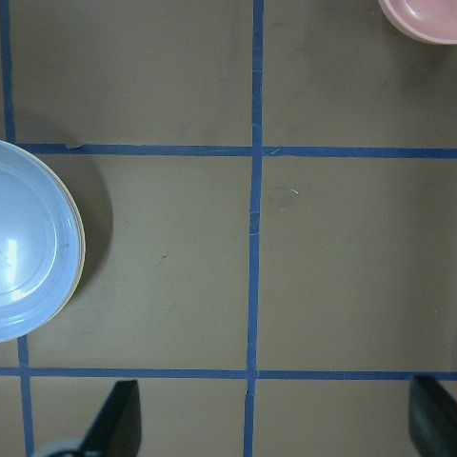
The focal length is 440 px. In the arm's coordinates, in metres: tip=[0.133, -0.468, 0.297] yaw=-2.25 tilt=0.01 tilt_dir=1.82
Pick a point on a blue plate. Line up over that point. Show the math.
Blue plate: at (9, 235)
Spot straight below the gripper: (252, 255)
Offset right in the image: about -0.246 m
Offset up in the image: about 0.026 m
Image right, in the arm's axes = (cos(yaw), sin(yaw)) = (cos(-2.25), sin(-2.25)) = (-0.628, -0.778)
Image up, in the arm's axes = (-sin(yaw), cos(yaw)) = (0.778, -0.628)
Move = offset right * image right + offset up * image up = -0.246 * (-0.628, -0.778) + 0.026 * (0.778, -0.628) = (0.175, 0.175) m
Goal = tip + move = (0.133, -0.468) + (0.175, 0.175) = (0.308, -0.293) m
Distance to move = sqrt(0.175^2 + 0.175^2) = 0.247 m
Lined up before the move (within 0.02 m)? 0.247 >= 0.02, so no
